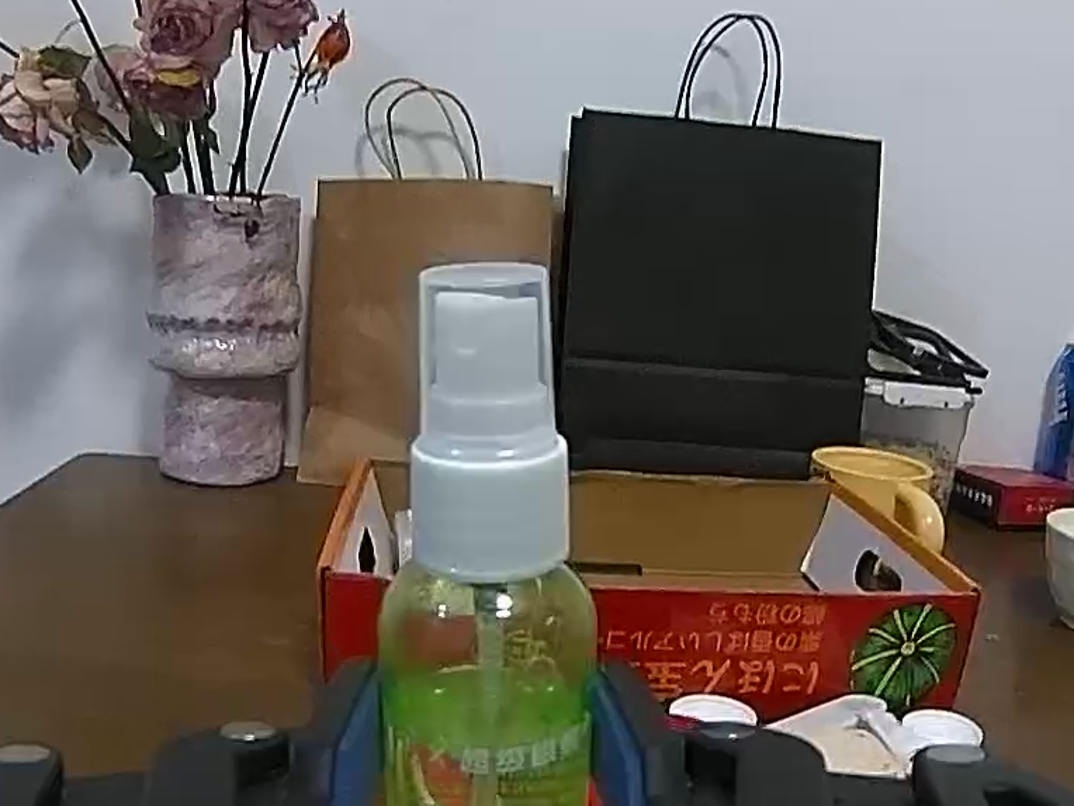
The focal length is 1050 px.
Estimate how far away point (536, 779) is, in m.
0.14
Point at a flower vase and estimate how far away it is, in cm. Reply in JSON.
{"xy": [227, 356], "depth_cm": 83.0}
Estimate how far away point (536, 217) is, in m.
0.87
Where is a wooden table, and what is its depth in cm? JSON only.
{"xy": [48, 616], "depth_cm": 56.5}
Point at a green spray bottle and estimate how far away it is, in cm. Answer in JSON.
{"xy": [491, 729], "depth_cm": 13.6}
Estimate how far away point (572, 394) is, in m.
0.85
